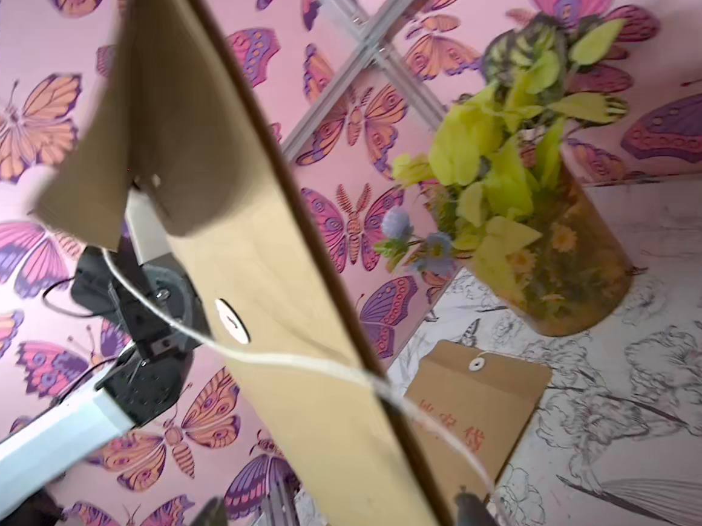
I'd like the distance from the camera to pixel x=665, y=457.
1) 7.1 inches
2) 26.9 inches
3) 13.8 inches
3

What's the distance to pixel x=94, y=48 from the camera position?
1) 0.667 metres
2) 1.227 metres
1

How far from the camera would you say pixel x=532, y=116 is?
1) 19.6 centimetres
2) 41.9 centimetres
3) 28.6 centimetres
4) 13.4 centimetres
2

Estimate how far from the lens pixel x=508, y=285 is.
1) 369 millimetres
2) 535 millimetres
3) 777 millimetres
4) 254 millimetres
1

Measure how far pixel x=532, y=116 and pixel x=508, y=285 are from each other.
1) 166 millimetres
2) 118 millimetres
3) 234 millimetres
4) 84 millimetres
1

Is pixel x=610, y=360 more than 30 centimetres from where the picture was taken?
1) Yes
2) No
1

